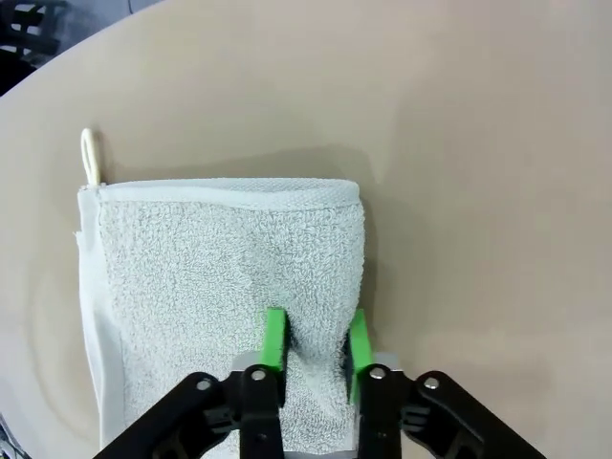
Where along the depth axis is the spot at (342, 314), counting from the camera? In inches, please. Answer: 5.3 inches
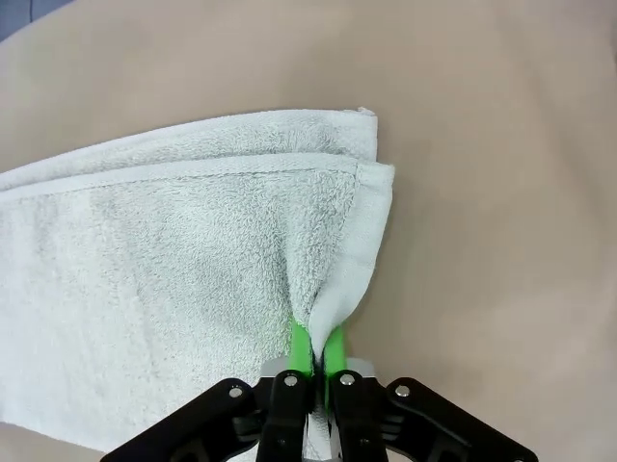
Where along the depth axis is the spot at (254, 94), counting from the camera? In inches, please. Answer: 5.5 inches
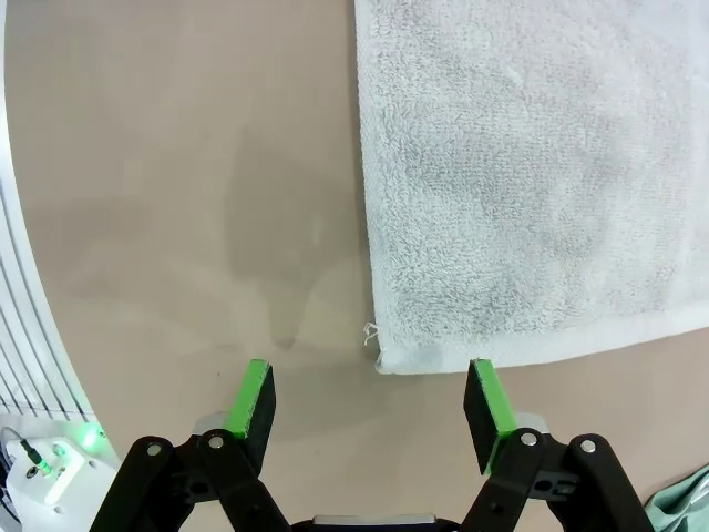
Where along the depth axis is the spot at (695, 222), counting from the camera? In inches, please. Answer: 5.8 inches
